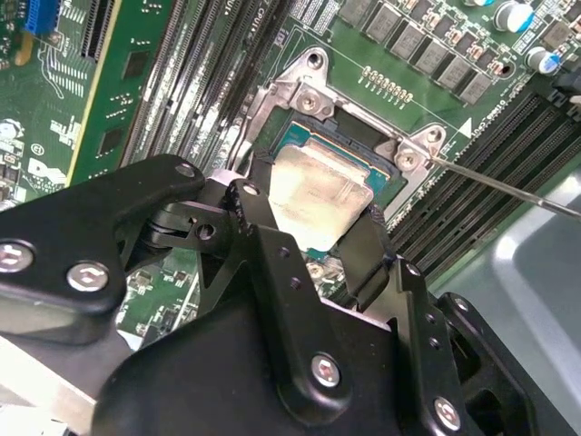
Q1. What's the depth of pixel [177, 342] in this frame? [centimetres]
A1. 6.1 cm

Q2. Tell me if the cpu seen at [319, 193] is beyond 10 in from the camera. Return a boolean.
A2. False

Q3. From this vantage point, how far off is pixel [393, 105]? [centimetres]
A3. 13.7 cm

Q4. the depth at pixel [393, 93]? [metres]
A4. 0.134 m

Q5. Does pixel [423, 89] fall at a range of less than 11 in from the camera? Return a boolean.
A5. True

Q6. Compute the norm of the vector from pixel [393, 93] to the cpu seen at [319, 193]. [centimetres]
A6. 4.7 cm

